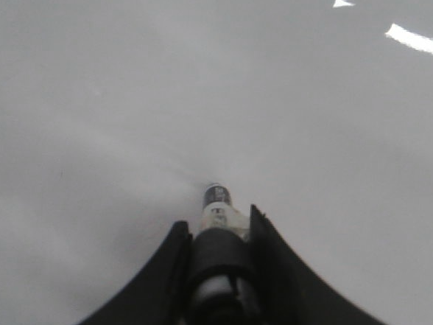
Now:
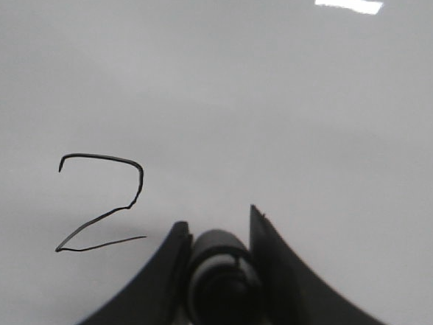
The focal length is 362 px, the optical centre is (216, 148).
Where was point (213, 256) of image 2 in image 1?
on the gripper
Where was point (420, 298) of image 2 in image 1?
out of view
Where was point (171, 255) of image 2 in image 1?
on the gripper
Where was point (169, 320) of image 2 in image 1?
on the gripper
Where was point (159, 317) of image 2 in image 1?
on the gripper
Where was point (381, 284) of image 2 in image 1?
out of view
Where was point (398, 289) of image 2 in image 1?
out of view
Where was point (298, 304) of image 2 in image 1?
on the gripper
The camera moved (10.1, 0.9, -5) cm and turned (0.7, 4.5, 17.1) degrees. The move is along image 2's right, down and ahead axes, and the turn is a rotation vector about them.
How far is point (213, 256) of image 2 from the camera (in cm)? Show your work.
Match in image 1: it moves with the camera, so can't triangulate
Depth ≈ 8.8 cm
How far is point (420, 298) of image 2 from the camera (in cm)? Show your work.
Match in image 1: out of view, so can't triangulate
Depth ≈ 24.5 cm
